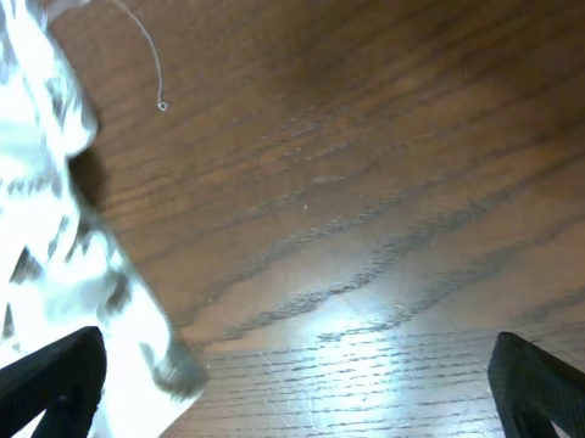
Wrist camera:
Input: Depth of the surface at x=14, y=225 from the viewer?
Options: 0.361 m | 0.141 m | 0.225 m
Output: 0.225 m
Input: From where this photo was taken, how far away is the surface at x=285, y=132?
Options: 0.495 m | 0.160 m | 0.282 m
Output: 0.160 m
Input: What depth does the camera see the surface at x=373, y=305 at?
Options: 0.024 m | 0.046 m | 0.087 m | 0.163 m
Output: 0.163 m
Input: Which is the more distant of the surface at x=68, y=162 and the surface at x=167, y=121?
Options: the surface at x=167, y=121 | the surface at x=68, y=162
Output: the surface at x=68, y=162
